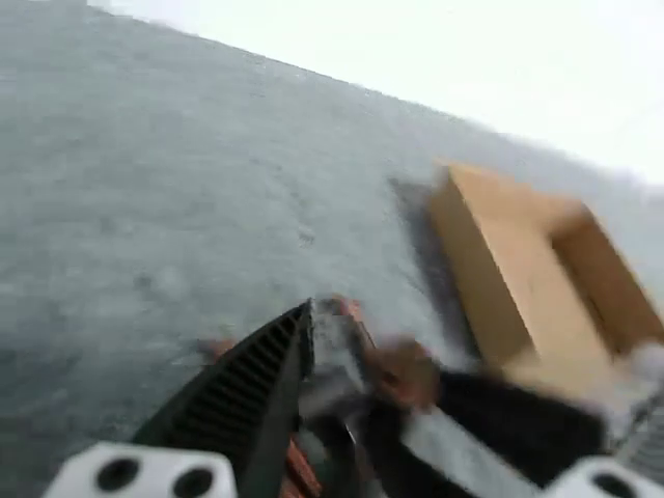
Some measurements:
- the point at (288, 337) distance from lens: 12.0 cm
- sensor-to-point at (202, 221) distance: 26.8 cm
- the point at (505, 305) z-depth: 30.1 cm
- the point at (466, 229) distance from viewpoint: 35.2 cm
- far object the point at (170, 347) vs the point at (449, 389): the point at (170, 347)
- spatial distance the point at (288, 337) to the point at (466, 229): 26.1 cm
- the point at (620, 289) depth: 39.1 cm
